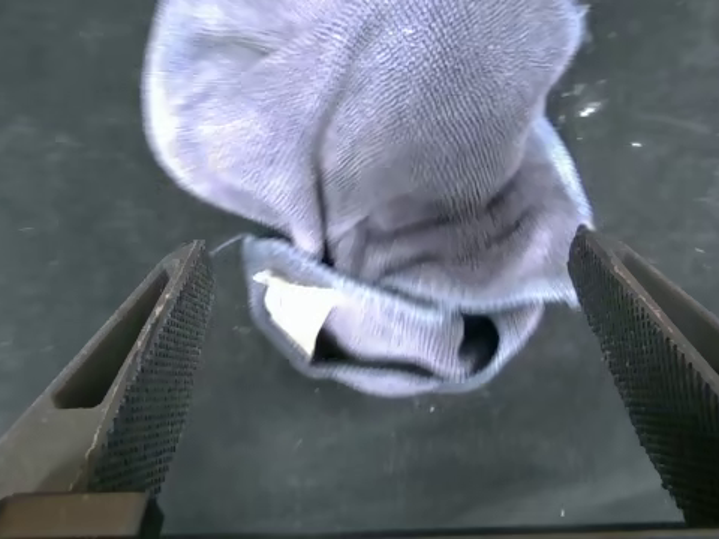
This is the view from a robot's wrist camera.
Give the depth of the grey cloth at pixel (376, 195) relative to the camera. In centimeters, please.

12.3 centimeters

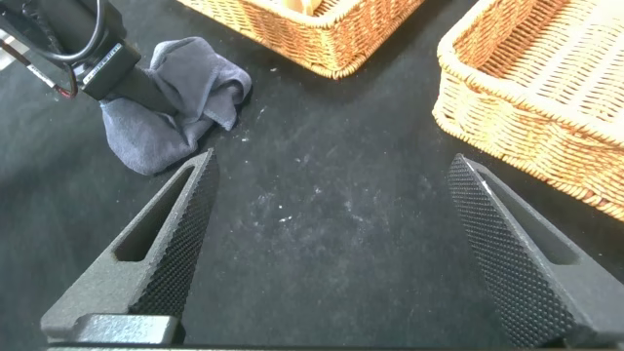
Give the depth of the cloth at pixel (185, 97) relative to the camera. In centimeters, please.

31.0 centimeters

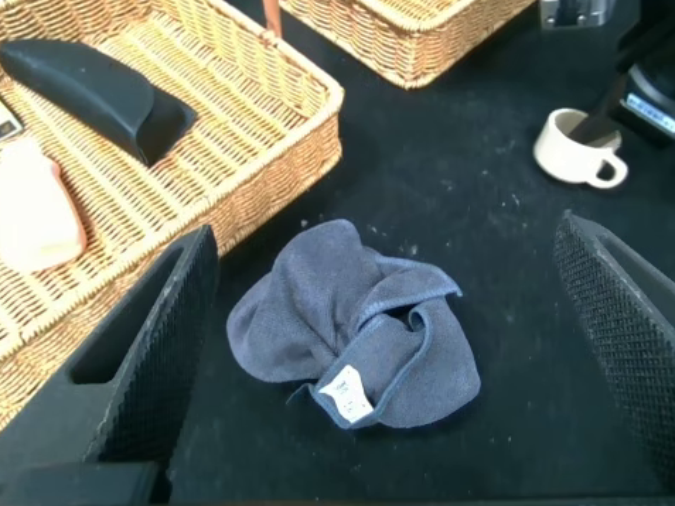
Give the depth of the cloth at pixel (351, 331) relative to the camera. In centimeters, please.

26.8 centimeters

